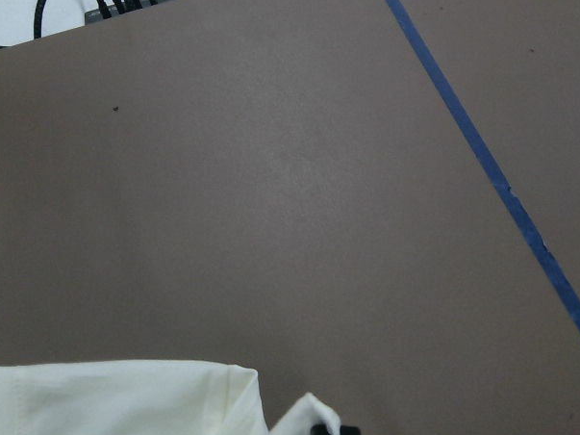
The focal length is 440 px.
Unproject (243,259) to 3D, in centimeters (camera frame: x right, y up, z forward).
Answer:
(-2.7, -2.5, 26.2)

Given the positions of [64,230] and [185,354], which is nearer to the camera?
[185,354]

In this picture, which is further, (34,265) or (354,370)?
(34,265)

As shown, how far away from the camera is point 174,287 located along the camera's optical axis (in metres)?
0.257

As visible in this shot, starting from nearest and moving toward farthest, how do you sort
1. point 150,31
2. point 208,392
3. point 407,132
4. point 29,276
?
point 208,392
point 29,276
point 407,132
point 150,31

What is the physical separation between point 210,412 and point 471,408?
0.447ft

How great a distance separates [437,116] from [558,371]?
168 millimetres

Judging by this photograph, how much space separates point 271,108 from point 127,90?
0.328 feet

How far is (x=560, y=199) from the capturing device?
274 millimetres

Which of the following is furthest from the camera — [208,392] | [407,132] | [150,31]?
[150,31]

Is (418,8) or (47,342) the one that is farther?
(418,8)

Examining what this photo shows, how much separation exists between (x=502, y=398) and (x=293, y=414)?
0.408ft

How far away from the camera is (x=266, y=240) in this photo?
0.874 feet

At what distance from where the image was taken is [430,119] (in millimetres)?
296

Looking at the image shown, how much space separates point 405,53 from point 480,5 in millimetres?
77

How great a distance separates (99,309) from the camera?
25.3cm

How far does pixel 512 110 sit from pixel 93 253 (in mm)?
284

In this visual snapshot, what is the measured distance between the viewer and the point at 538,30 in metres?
0.323

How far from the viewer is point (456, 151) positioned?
28.7cm

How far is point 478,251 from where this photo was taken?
0.263 m

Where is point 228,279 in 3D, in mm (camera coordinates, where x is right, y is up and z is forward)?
(-36, -36, 258)

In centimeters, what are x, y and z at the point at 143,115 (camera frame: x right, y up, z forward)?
(-9.8, 6.8, 29.8)

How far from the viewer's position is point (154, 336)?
0.247m
